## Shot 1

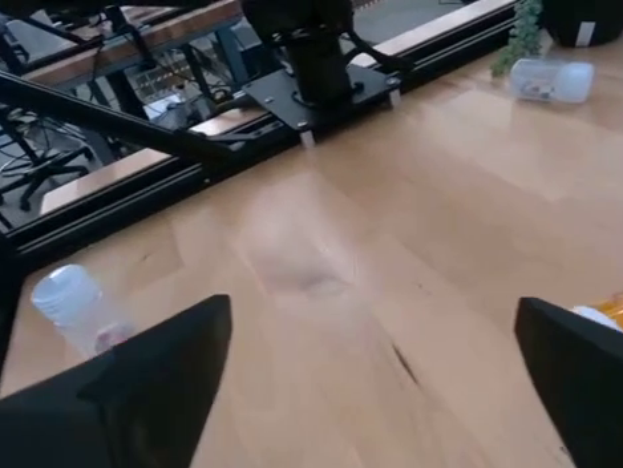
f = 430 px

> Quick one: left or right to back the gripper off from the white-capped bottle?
right
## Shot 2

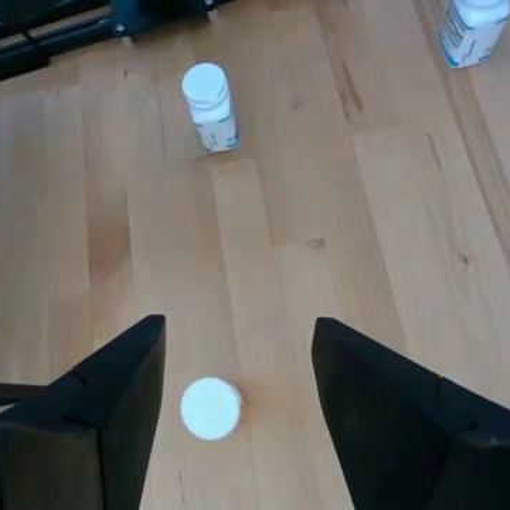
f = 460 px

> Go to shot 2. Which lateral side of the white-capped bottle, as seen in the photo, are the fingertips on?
left
